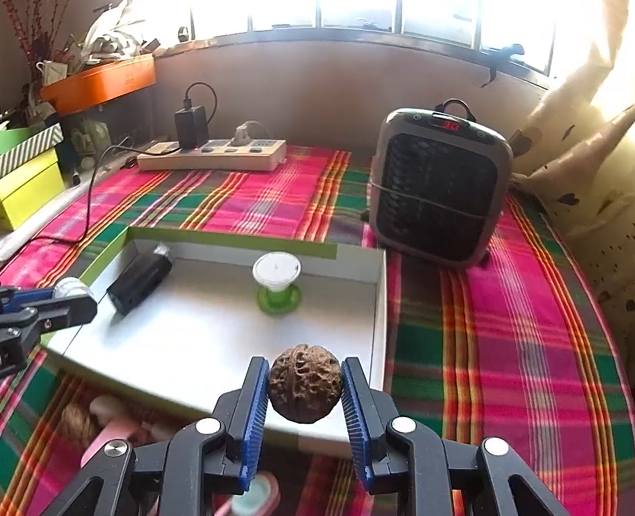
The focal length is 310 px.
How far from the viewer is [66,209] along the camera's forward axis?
1.224ft

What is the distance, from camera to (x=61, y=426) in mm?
137

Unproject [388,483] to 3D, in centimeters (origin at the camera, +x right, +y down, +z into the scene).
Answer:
(1.8, 5.4, 6.0)

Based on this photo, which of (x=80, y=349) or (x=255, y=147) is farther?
(x=255, y=147)

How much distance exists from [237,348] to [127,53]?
1.986 feet

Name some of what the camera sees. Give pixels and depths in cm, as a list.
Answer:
- green-and-white spool (277, 281): 20.9 cm
- brown wrinkled walnut (304, 383): 9.7 cm
- grey fan heater (437, 186): 23.6 cm
- black charger (192, 126): 43.4 cm

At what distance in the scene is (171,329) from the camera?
211mm

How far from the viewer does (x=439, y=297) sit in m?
0.25

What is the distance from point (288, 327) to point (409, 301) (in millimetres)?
101

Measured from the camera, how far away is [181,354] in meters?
0.20

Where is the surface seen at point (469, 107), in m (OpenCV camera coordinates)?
(0.259, -0.262, 0.441)

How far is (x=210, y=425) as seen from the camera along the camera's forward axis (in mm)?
71

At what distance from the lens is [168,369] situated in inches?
7.27

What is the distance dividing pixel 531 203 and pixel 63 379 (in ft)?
2.11

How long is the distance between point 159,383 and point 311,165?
370 mm

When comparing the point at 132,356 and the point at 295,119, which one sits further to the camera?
the point at 295,119

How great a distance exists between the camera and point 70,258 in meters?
0.28
